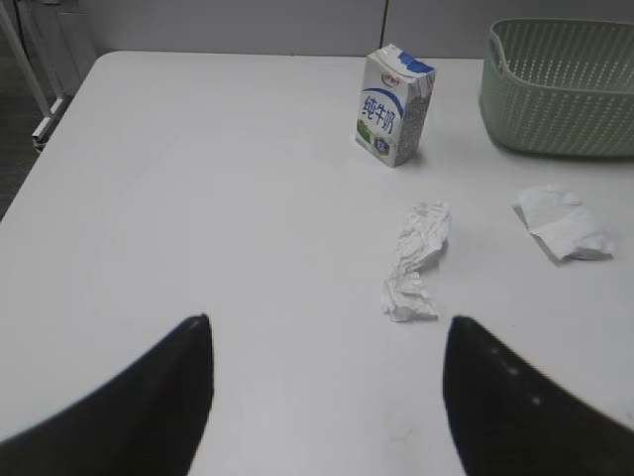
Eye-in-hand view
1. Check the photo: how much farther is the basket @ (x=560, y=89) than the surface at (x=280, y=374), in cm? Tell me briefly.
10.5cm behind.
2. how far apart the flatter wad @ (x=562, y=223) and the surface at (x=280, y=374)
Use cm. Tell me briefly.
approx 29.8cm
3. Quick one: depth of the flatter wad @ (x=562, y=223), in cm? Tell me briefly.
Close to 46.3cm.
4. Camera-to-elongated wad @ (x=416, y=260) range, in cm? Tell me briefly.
Maybe 42.1cm.
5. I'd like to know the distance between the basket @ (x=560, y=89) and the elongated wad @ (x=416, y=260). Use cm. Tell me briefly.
Around 22.2cm.
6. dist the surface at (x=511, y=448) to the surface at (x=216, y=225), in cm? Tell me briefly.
My estimate is 40.4cm.
